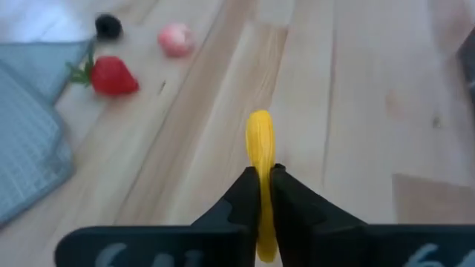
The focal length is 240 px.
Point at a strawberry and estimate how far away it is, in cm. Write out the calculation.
Location: (106, 73)
Opposite edges: (100, 93), (106, 55)
Apparent size = sqrt((106 - 100)^2 + (93 - 55)^2) = 38 px
Physical size ≈ 3.1 cm
Distance from the camera = focal length * physical size / apparent size = 240 * 3.1 / 38 = 19.6 cm
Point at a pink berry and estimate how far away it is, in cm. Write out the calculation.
Location: (175, 40)
Opposite edges: (158, 40), (192, 40)
Apparent size = 192 - 158 = 34 px
Physical size ≈ 3.2 cm
Distance from the camera = focal length * physical size / apparent size = 240 * 3.2 / 34 = 22.6 cm
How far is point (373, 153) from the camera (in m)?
0.166
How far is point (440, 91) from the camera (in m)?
0.194
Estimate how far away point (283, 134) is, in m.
0.179
